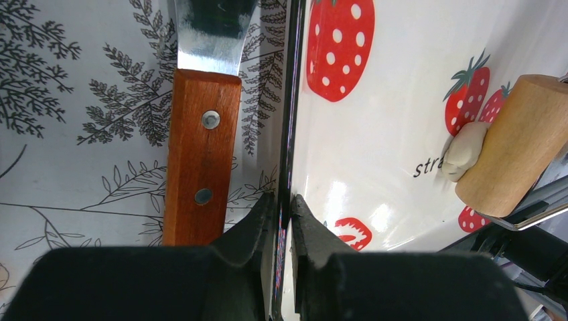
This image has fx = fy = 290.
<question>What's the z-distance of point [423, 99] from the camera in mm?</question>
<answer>174 millimeters</answer>
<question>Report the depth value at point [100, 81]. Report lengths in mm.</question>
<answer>90 millimeters</answer>
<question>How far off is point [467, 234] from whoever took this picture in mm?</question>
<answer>330 millimeters</answer>
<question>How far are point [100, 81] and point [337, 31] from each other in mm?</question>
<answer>92 millimeters</answer>
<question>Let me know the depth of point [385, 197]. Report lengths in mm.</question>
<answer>203 millimeters</answer>
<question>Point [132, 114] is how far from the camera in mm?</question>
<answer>99 millimeters</answer>
